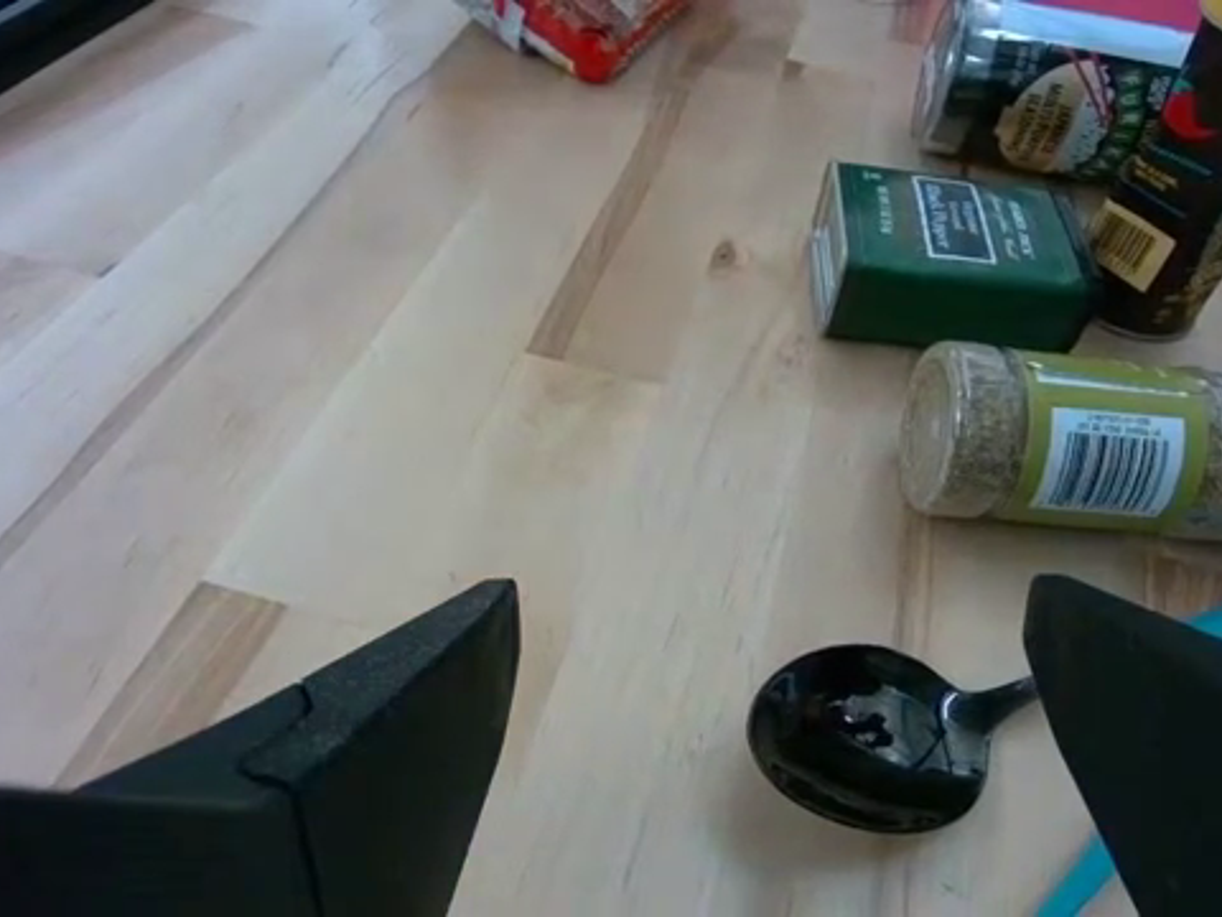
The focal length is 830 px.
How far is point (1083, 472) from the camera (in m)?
0.196
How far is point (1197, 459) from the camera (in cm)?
19.7
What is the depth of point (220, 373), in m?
0.231
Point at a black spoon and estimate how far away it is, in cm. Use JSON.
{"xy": [879, 739], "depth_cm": 16.0}
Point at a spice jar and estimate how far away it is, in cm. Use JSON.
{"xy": [1101, 439], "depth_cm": 19.5}
